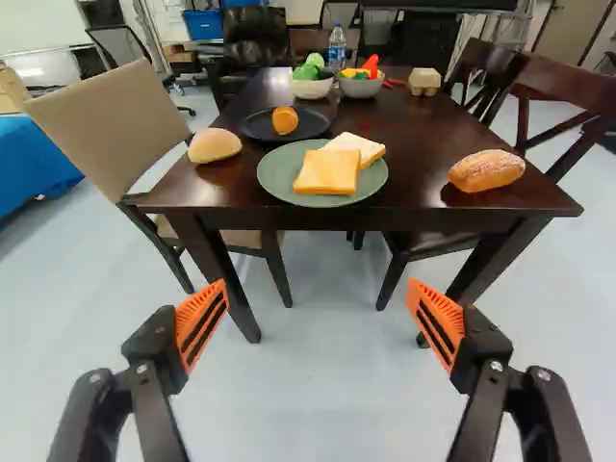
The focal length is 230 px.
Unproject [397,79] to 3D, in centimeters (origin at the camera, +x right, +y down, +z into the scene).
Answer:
(36.1, -71.6, 101.6)

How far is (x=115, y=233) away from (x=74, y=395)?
1.74 m

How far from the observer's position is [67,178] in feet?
5.46

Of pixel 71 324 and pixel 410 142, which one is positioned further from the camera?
pixel 71 324

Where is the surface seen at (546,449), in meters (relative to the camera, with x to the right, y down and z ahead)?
(0.082, 0.075, 0.077)

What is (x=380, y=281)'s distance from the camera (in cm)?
114.6

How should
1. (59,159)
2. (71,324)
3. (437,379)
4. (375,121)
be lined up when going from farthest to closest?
(59,159) → (71,324) → (437,379) → (375,121)

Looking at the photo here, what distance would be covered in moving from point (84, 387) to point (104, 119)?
0.87 metres

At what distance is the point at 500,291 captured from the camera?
43.22 inches

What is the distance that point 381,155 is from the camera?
477 millimetres

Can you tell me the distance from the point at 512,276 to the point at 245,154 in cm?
136.5

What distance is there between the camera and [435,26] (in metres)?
2.57

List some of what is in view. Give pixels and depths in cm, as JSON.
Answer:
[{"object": "dark table", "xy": [414, 144], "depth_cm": 56.4}, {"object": "wooden chair", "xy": [567, 86], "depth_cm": 59.6}, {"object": "likely croissant", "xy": [488, 170], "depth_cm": 39.2}]

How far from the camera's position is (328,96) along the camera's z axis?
837mm

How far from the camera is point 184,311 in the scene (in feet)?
0.46

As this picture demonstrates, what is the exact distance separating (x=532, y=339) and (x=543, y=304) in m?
0.22

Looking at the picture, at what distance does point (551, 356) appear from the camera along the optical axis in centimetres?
88.9

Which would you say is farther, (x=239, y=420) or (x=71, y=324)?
(x=71, y=324)
